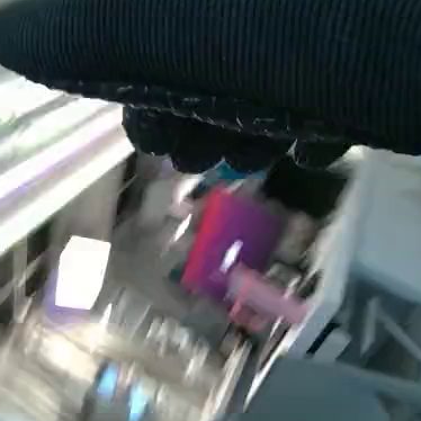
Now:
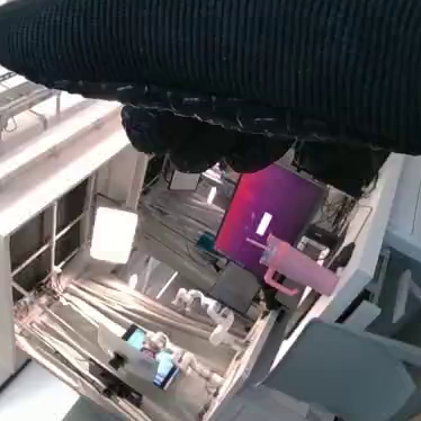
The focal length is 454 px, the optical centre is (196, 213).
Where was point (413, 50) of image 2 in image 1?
on the gripper
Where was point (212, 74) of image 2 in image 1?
on the gripper
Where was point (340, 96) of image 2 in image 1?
on the gripper
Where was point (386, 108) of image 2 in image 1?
on the gripper
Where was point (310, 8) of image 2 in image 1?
on the gripper
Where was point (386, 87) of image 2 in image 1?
on the gripper
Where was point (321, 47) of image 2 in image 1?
on the gripper
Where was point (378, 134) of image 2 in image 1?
on the gripper
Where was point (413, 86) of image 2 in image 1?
on the gripper
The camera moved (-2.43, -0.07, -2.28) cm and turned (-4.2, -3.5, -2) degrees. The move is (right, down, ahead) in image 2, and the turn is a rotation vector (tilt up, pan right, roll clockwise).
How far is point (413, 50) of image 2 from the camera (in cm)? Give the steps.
Same point in image 1: it moves with the camera, so can't triangulate
Depth by eye ~ 5.9 cm
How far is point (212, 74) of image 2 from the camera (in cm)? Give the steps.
Same point in image 1: it moves with the camera, so can't triangulate
Depth by eye ~ 7.0 cm
